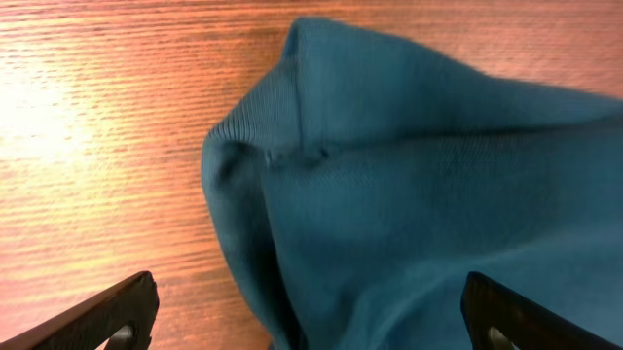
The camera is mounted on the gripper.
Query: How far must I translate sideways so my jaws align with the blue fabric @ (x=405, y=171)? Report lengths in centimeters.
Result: Right 4.3 cm
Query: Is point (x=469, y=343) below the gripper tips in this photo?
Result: Yes
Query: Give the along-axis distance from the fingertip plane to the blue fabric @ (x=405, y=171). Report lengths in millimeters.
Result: Approx. 60 mm
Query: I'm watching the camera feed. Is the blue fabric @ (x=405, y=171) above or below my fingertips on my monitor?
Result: Above
